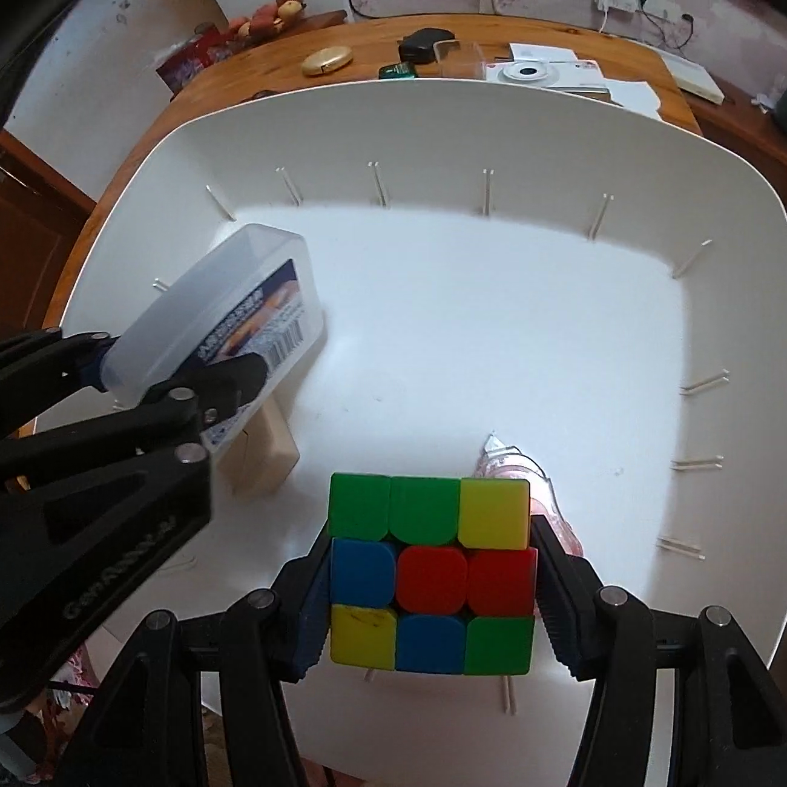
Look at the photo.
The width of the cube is 1.8 centimeters.
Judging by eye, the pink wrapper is 14.6 centimeters from the camera.
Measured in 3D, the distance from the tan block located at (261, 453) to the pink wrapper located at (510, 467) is 10.2 centimeters.
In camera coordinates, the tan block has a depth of 14.3 centimeters.
